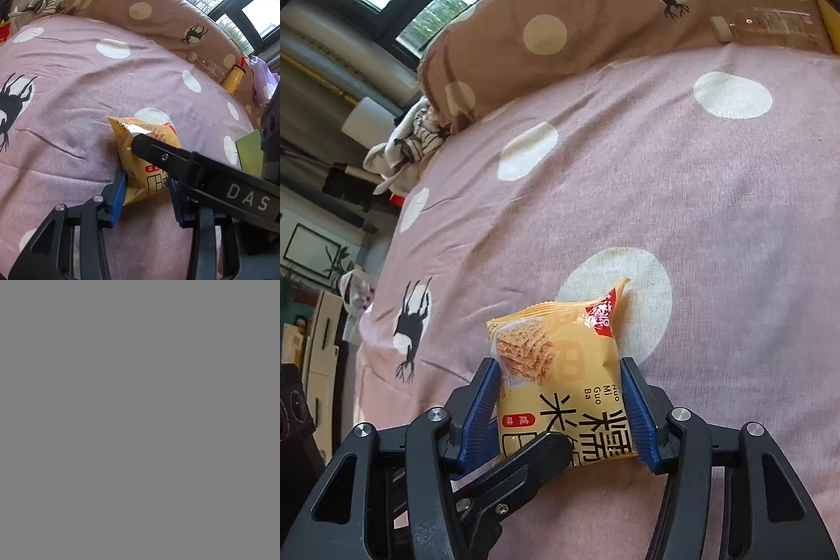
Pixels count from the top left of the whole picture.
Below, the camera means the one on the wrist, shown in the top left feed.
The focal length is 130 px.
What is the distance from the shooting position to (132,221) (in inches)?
4.51

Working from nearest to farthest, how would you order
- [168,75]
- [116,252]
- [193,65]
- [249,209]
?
1. [249,209]
2. [116,252]
3. [168,75]
4. [193,65]

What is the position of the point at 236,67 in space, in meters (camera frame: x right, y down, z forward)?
(0.406, -0.317, 0.386)

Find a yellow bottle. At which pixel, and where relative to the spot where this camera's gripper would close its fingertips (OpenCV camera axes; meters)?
[233, 82], offset (0.378, -0.283, 0.285)

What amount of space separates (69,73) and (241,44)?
162.8 cm

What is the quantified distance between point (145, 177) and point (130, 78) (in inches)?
6.09

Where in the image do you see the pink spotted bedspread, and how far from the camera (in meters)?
(63,120), 0.122 meters

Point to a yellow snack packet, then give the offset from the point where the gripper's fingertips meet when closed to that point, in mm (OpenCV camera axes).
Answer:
[136, 176], offset (-12, -5, -20)

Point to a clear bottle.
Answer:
(209,67)

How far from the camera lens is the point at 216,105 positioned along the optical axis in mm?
302

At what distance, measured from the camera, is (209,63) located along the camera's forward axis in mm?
386

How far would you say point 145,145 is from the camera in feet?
0.337

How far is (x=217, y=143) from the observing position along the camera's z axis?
0.768 feet

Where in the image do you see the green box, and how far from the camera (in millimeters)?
(249, 151), 235 millimeters

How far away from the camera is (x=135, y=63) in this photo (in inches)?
8.32

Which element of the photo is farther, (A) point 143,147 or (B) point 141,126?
(B) point 141,126

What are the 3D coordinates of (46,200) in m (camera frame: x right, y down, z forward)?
(-0.085, 0.054, 0.088)

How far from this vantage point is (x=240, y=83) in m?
0.444

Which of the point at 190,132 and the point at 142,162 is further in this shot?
the point at 190,132

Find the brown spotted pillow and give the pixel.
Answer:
(160, 24)

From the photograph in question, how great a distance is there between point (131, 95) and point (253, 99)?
2.322ft

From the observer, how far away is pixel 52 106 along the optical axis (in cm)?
11.9

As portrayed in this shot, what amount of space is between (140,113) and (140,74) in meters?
0.084
